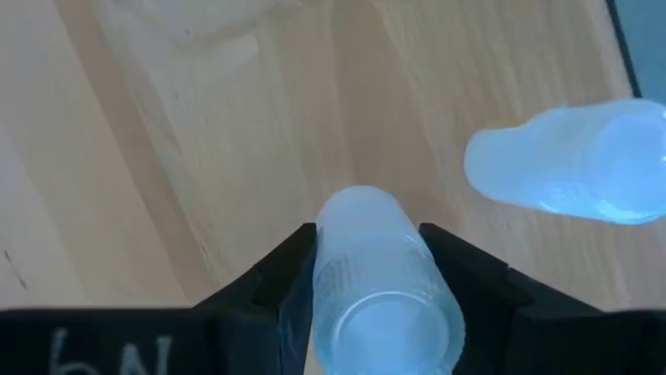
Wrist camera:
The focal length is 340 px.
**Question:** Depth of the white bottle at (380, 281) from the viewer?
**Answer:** 0.071 m

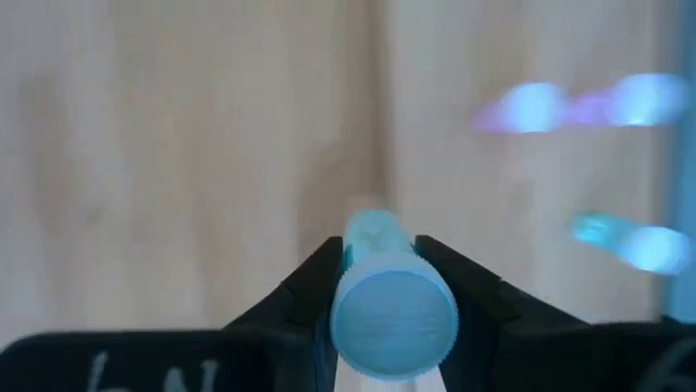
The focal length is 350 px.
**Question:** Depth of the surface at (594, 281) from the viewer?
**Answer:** 0.257 m

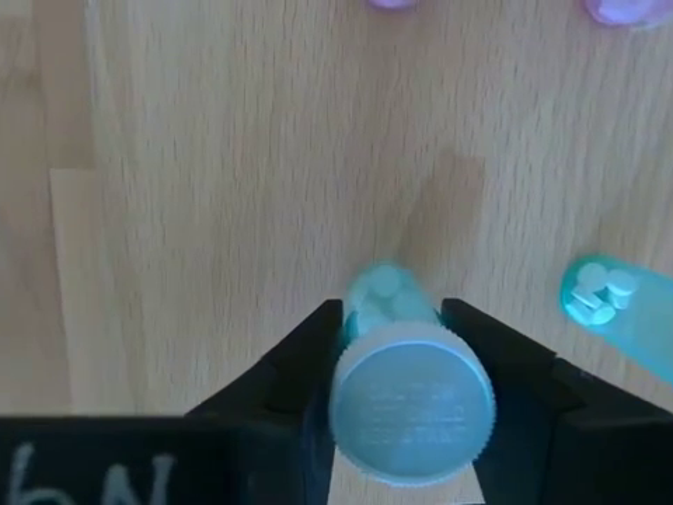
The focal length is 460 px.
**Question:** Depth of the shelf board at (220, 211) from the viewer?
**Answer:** 0.119 m

